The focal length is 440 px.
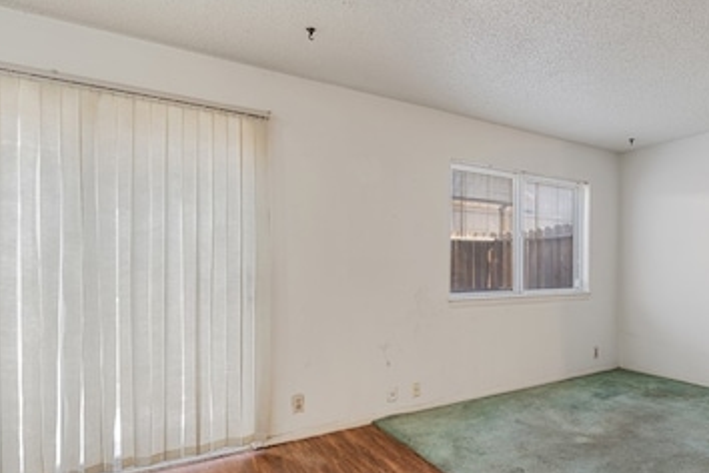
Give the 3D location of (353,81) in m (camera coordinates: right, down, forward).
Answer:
(0.06, -1.07, 3.31)

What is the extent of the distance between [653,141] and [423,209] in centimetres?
269

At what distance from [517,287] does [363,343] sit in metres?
1.68

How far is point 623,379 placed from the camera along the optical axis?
394 cm

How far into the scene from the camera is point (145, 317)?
284 cm

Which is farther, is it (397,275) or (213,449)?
(397,275)

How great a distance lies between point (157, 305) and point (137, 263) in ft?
0.87

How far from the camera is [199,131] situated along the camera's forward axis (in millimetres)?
3051

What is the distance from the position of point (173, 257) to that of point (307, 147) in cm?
113

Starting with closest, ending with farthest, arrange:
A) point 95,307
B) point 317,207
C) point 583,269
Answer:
point 95,307 → point 317,207 → point 583,269

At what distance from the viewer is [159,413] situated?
281 centimetres

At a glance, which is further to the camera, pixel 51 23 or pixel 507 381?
pixel 507 381

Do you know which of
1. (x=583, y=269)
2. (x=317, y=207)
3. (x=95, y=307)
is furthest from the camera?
(x=583, y=269)

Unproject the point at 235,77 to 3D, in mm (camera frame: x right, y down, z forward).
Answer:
(-688, -992, 3174)

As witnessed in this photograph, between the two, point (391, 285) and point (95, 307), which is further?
point (391, 285)

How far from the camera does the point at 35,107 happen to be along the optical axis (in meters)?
2.79

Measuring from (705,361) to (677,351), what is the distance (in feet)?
0.93

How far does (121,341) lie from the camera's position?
2782 mm

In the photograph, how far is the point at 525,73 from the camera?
287 centimetres

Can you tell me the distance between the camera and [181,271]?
2.93 meters

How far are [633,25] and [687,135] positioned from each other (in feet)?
8.08

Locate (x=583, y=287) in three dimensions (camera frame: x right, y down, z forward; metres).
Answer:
(2.54, 0.56, 4.34)

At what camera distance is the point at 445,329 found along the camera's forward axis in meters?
3.63
